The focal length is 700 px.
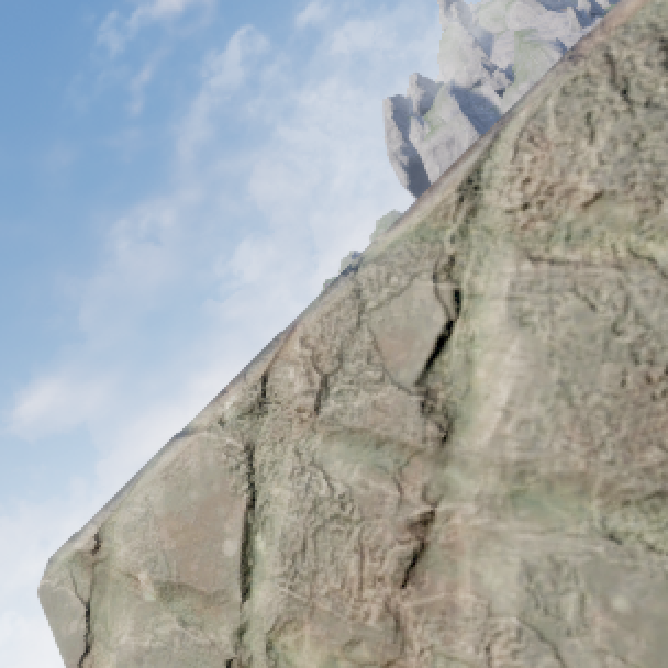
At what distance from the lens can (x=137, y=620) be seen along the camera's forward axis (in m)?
1.03

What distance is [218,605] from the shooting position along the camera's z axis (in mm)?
958

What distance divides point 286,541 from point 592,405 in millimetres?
404

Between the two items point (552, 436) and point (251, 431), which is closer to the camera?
point (552, 436)

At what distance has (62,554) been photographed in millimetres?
1149

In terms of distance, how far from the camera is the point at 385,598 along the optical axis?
0.84m

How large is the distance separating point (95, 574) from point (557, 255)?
2.65 feet

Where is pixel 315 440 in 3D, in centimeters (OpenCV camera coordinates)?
(-3, 12, 88)

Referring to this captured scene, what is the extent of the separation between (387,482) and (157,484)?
0.36 metres

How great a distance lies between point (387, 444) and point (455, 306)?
177mm

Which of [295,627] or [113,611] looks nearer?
[295,627]

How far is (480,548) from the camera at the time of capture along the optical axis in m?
0.78

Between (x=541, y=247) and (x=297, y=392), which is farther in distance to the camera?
(x=297, y=392)

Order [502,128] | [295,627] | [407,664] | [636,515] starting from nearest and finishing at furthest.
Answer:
[636,515], [502,128], [407,664], [295,627]

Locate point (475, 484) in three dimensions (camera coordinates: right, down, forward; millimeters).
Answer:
(145, 153, 780)

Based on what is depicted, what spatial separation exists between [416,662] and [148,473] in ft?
1.48

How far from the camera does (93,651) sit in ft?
3.54

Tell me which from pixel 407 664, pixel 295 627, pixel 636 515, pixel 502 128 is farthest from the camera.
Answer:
pixel 295 627

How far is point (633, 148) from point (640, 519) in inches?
13.7

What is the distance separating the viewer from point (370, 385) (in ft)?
2.75

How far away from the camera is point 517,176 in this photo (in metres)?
0.74

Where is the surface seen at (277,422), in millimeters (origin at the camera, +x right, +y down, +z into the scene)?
(-74, 108, 904)

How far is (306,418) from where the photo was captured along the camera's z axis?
2.90 feet
